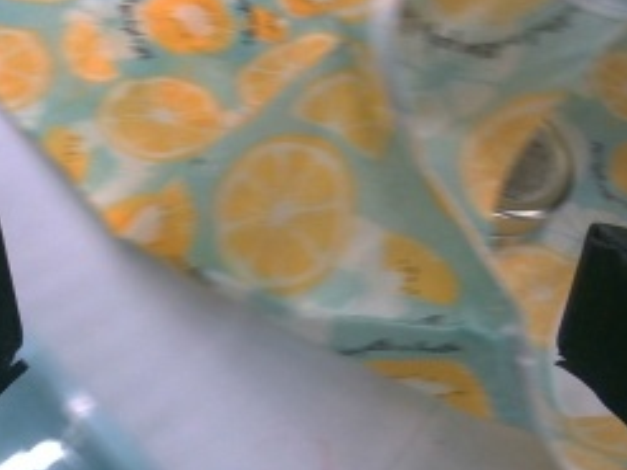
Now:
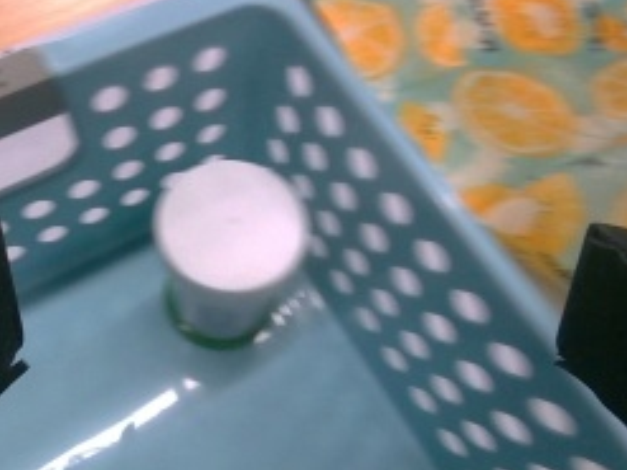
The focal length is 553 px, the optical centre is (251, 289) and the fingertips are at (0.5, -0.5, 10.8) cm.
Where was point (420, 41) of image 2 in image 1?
[68, 61]
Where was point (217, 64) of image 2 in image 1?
out of view
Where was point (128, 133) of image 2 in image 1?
out of view
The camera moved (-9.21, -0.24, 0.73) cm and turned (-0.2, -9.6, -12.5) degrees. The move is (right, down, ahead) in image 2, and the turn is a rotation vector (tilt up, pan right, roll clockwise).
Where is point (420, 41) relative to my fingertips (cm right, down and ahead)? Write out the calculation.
Same point in image 1: (68, 61)
Lens distortion: small
Corrected for the turn = (68, 61) rotated by (0.2, 9.6, 12.5) degrees = (217, 43)
Disparity in x = 217 - 420 = -203 px
Pixels from centre = 217 - 251 = -34 px
Depth = (focal length * move right - pixels from centre * move ahead) / disparity = (553 * (-9.21) - (-34) * 0.73) / (-203) = (-5093.13 - (-24.82)) / (-203) = -5068.31 / (-203) = 25.0 cm
Right of the camera = (x - centre x) * depth / focal length = (420 - 251) * 25.0 / 553 = 7.6 cm
Down from the camera = (y - centre y) * depth / focal length = (41 - 289) * 25.0 / 553 = -11.2 cm
Offset = (right, down, depth) - fingertips = (7.6, -11.2, 25.0) - (0.5, -0.5, 10.8) = (7.1, -10.7, 14.2) cm
Would the fingertips close on that exact spot? no
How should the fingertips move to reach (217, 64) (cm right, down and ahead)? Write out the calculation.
Same point in image 1: out of view, so can't triangulate
Depth by eye ~ 15.5 cm
Right of the camera = (x - centre x) * depth / focal length = (217 - 251) * 15.5 / 553 = -1.0 cm
Down from the camera = (y - centre y) * depth / focal length = (64 - 289) * 15.5 / 553 = -6.3 cm
Offset = (right, down, depth) - fingertips = (-1.0, -6.3, 15.5) - (0.5, -0.5, 10.8) = (-1.5, -5.8, 4.7) cm
Would the fingertips close on that exact spot? no
